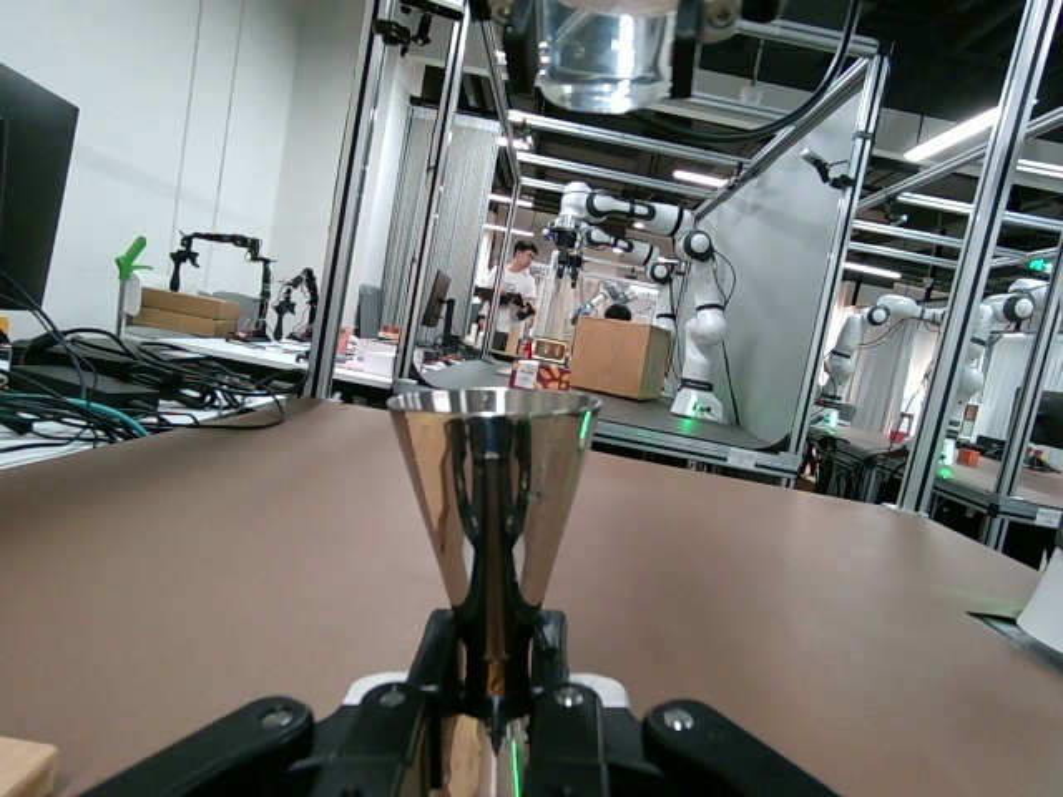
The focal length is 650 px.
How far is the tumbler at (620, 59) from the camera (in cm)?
29.8
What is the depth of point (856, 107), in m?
1.929
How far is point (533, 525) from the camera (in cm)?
12.7
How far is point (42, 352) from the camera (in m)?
0.928
